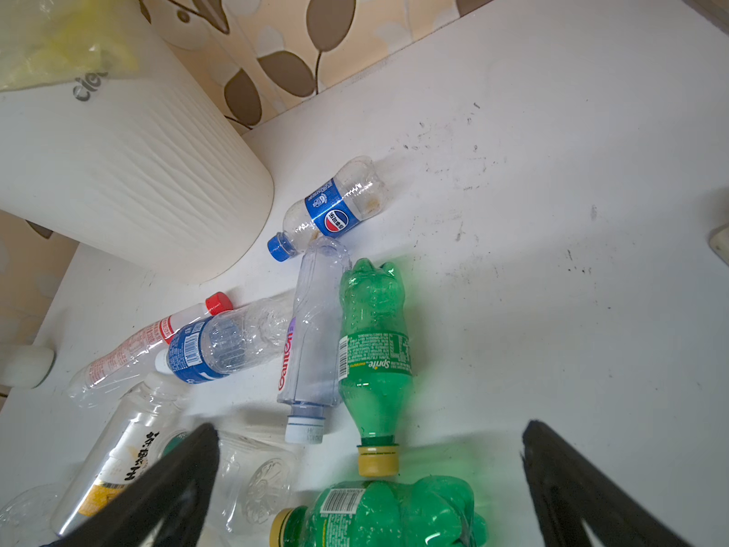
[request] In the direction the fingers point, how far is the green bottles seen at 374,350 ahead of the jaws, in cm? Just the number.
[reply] 12.1
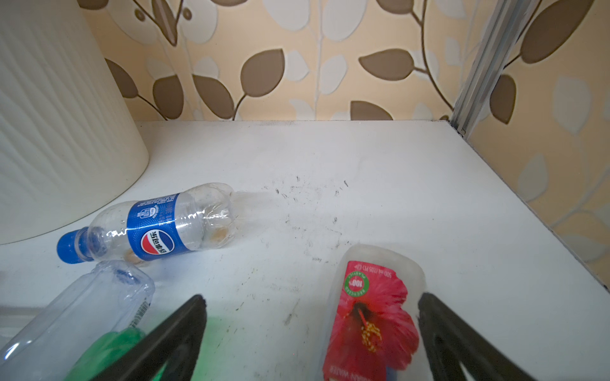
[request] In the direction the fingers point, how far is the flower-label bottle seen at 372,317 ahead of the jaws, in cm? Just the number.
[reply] 1.5
